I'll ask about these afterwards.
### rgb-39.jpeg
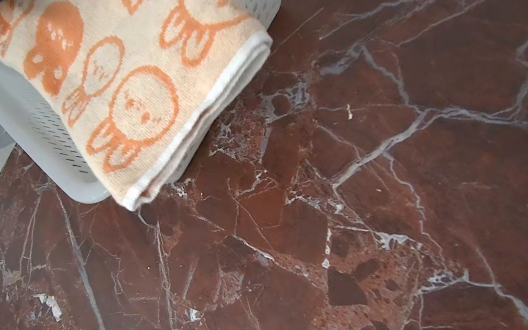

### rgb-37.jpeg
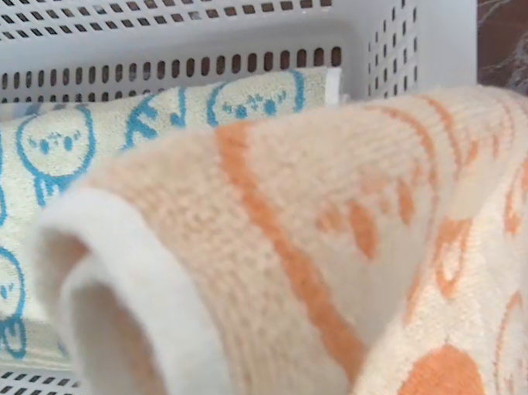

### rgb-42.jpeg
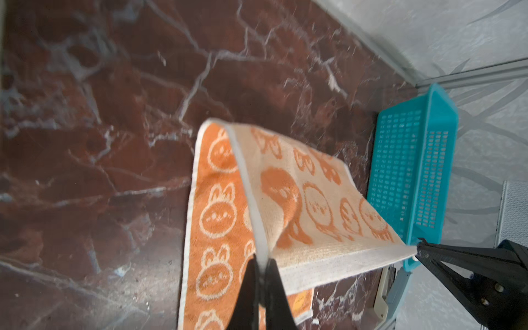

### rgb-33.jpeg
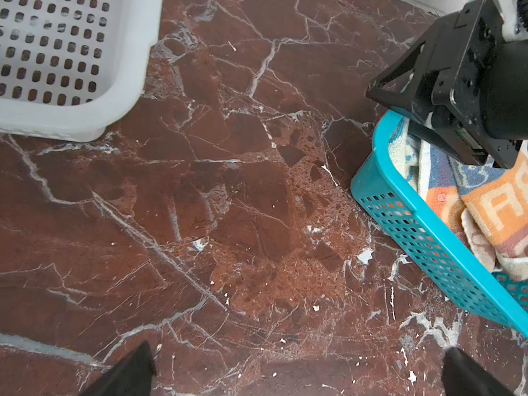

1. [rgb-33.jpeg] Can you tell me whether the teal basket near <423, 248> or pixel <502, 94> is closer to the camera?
Pixel <502, 94>
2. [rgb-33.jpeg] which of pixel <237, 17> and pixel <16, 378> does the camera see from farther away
Pixel <237, 17>
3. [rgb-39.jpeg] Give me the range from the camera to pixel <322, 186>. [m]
0.282 meters
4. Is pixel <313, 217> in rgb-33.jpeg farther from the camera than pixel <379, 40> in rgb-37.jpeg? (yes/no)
Yes
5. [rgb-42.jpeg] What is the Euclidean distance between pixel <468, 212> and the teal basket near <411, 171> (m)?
0.376 meters
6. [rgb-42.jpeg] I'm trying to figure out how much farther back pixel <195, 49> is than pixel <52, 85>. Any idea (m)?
0.058 meters
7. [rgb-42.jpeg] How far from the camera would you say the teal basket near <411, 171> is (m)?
0.365 meters
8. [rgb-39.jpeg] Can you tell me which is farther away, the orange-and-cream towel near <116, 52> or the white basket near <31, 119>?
The white basket
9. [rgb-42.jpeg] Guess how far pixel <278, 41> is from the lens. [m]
0.266 meters
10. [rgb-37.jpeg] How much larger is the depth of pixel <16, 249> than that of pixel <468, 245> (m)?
0.135 meters
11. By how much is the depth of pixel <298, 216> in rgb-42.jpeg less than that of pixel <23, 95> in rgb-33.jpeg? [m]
0.117 meters
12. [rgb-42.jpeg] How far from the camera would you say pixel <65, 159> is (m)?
0.155 meters
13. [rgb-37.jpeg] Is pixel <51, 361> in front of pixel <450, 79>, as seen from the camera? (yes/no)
No
